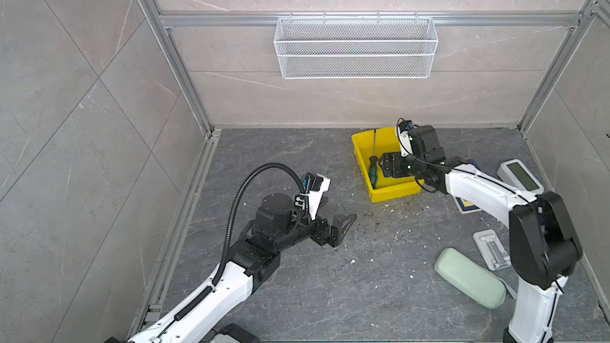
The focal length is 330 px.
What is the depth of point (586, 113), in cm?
96.4
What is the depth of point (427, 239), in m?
0.95
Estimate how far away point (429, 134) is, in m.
0.75
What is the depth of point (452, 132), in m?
1.23
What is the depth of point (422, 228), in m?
0.97
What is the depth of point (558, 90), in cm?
109.7
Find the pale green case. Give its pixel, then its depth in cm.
(489, 290), 83.1 cm
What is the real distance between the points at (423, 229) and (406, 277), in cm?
15.5
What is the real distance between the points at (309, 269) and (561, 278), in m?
0.58
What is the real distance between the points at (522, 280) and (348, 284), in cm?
44.6
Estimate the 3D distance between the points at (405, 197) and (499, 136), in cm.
46.3
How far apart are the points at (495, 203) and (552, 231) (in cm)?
9.5
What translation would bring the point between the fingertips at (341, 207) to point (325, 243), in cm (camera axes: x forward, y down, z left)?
-7.9, 6.4, 3.1
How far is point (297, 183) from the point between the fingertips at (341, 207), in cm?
17.2
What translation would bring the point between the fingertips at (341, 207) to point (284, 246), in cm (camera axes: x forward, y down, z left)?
-13.0, 5.6, 10.8
